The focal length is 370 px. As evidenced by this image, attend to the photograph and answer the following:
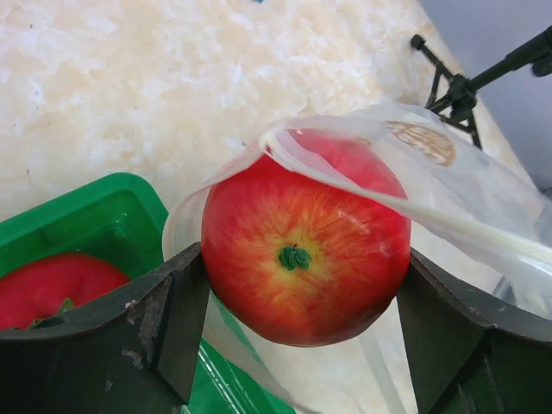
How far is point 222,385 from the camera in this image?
0.278 meters

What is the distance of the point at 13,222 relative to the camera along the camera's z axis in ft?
0.656

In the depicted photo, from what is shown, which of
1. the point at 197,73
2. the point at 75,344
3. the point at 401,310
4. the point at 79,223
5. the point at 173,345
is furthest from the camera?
the point at 197,73

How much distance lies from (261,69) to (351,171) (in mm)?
292

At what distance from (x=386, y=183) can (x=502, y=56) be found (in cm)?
55.0

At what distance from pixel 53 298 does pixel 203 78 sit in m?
0.223

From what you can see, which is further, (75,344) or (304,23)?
(304,23)

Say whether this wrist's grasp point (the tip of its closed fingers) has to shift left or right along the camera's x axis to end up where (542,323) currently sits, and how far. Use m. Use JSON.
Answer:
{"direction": "right", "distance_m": 0.043}

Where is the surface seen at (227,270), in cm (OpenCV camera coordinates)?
(-1.4, 1.9, 11.4)

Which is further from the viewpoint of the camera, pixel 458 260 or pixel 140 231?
pixel 458 260

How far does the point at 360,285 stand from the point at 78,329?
0.230 feet

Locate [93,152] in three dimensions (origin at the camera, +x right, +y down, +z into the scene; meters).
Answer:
(-0.135, -0.041, 0.285)

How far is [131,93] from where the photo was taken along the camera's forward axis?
30.8 centimetres

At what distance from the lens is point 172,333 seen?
105 millimetres

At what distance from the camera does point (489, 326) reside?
0.070 m

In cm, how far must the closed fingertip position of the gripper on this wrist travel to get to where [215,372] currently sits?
17.4

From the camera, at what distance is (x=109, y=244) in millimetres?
271

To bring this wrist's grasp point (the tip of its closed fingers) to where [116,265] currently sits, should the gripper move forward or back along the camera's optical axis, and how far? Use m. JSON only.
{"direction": "forward", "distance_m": 0.121}

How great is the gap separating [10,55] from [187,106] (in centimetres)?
12.6

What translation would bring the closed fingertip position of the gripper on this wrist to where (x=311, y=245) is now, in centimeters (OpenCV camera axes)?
(0.0, -0.9, -4.4)

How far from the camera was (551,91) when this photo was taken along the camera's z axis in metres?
0.504

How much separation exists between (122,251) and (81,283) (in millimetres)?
70

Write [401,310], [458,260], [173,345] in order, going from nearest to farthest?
[173,345], [401,310], [458,260]

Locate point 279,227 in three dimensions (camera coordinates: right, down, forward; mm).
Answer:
(1, 6, 106)

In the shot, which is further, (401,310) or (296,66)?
(296,66)

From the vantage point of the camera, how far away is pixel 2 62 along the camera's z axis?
27.4cm

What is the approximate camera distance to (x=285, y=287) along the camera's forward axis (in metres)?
0.108
